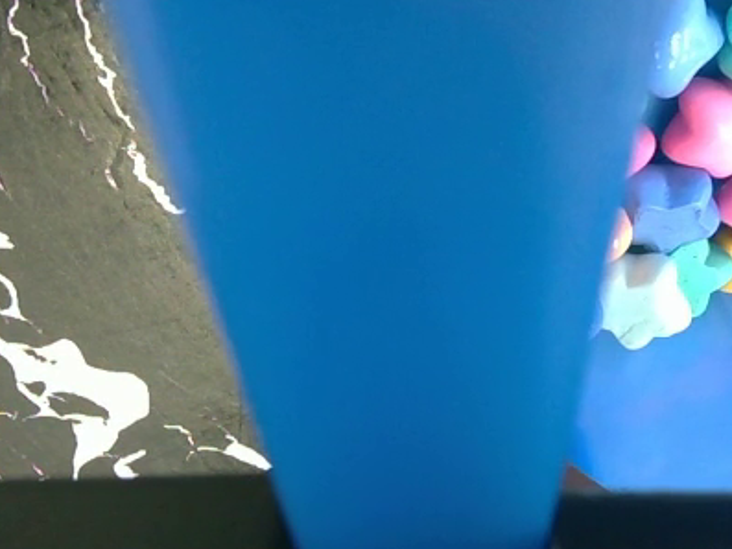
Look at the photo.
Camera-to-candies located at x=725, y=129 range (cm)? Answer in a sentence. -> From where the picture was taken, the candies located at x=725, y=129 are about 13.3 centimeters away.
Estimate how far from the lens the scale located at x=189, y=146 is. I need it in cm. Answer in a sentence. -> No scale in view, so I can't say.
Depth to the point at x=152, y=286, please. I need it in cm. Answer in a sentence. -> Measured from the camera, the point at x=152, y=286 is 17.2 centimeters away.
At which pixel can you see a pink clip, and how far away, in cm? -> The camera can't see the pink clip from here.
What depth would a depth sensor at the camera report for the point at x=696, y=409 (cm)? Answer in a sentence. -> The estimated depth of the point at x=696, y=409 from the camera is 15.3 centimeters.
